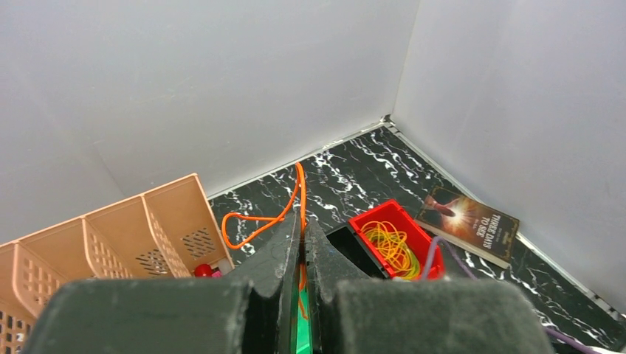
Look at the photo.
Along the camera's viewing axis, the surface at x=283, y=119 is 80.6 centimeters out.
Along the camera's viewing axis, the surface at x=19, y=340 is 45.4 centimeters out.
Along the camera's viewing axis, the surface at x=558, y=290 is 63.8 centimeters out.
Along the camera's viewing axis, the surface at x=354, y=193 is 81.3 centimeters out.
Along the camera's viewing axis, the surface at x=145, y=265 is 56.7 centimeters out.
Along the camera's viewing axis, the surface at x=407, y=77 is 89.8 centimeters out.
